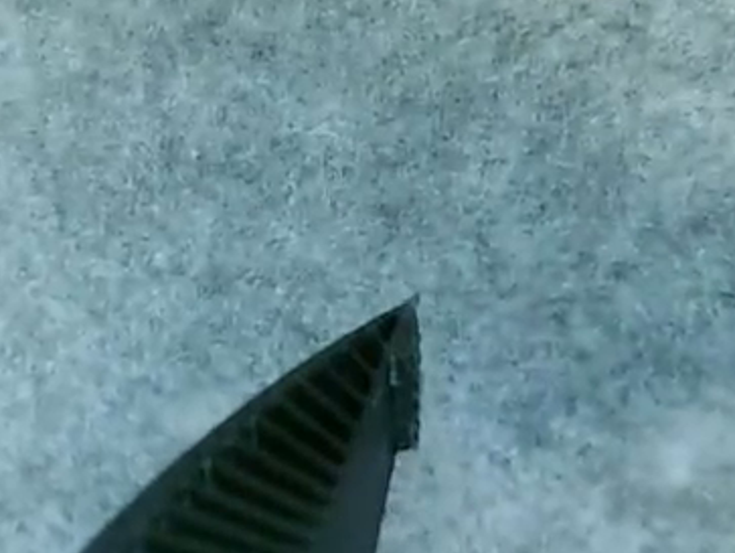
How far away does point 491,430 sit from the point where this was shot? ~5.6 inches.
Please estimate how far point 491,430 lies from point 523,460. ~0.3 inches.
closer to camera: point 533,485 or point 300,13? Point 533,485.
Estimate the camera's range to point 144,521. ~3.6 inches.
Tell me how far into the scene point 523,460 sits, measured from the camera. ~5.5 inches.
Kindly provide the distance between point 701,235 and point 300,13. ~3.1 inches.
